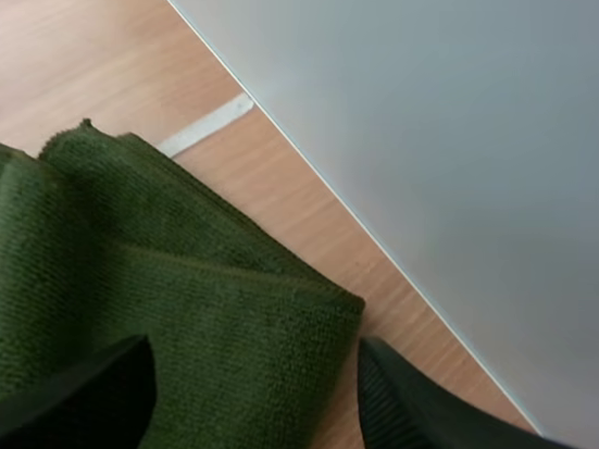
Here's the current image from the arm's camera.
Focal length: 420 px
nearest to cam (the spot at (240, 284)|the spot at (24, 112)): The spot at (240, 284).
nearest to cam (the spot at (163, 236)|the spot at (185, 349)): The spot at (185, 349).
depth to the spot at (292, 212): 0.196 m.
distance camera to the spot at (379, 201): 0.172 m.
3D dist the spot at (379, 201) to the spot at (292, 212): 0.043 m.
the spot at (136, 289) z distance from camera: 0.176 m.
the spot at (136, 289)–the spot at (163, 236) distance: 0.028 m.
